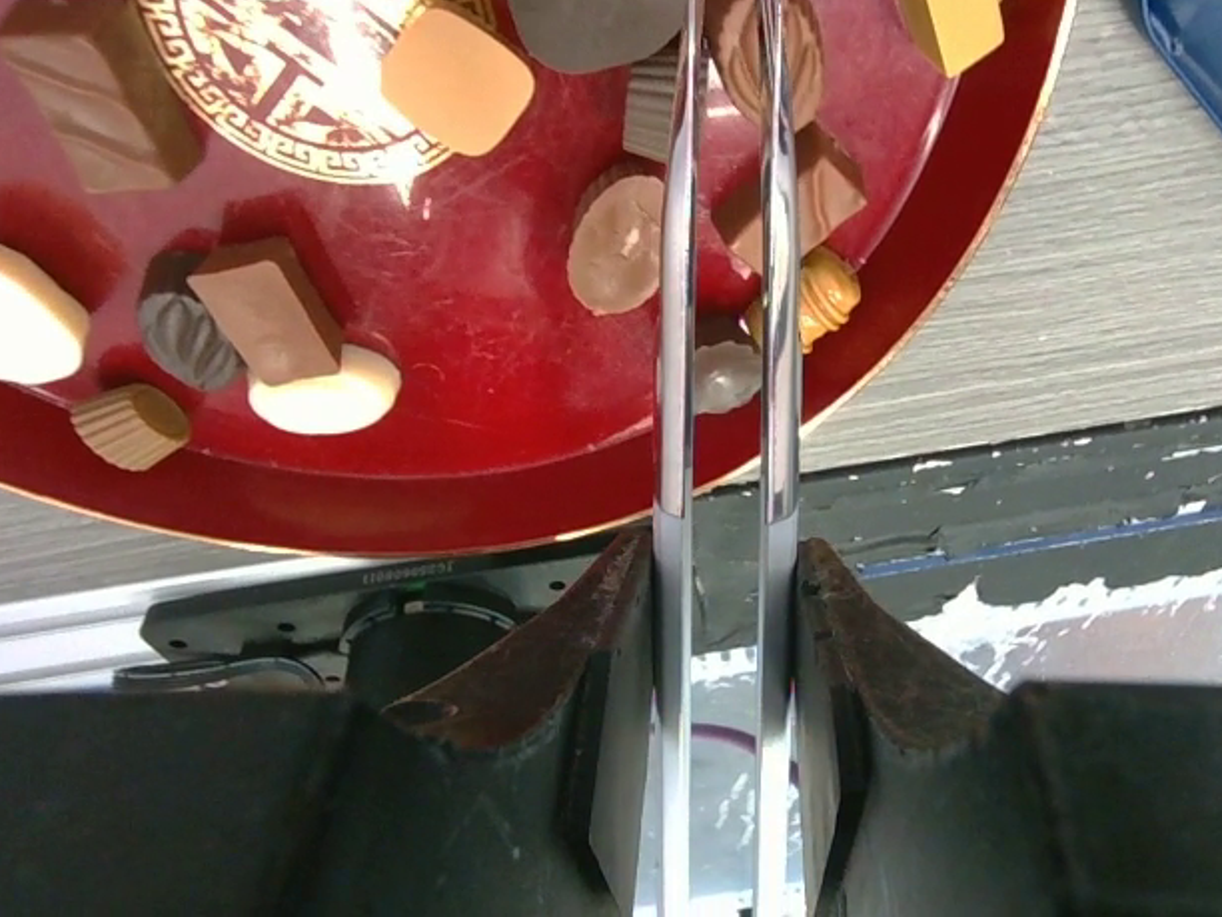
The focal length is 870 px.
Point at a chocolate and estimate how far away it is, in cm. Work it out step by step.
Position in the image: (76, 52)
Edges: (49, 122), (156, 56)
Size in pixels = sqrt((156 - 49)^2 + (122 - 56)^2) = 126 px
True size: about 2.4 cm
Distance from the camera = focal length * true size / size in pixels = 870 * 2.4 / 126 = 16.6 cm
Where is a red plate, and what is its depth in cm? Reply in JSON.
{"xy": [500, 462], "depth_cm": 27.8}
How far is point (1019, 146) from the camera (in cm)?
19.1
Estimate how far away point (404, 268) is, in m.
0.221
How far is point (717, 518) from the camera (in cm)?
31.7
